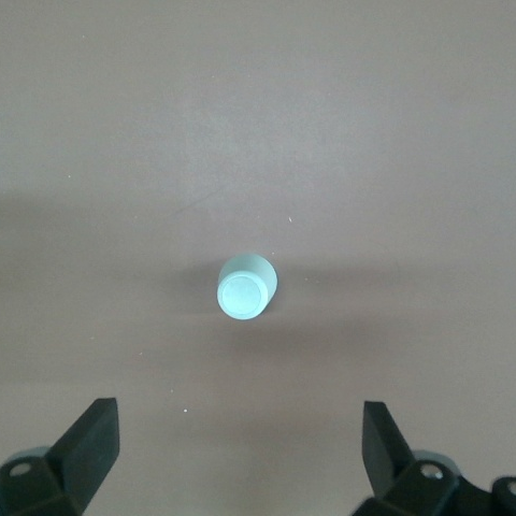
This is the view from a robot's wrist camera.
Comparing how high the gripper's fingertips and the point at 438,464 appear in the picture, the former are higher.
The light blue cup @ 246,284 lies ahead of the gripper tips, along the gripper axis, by 11.7 inches.
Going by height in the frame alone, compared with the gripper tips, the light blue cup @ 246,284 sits higher.
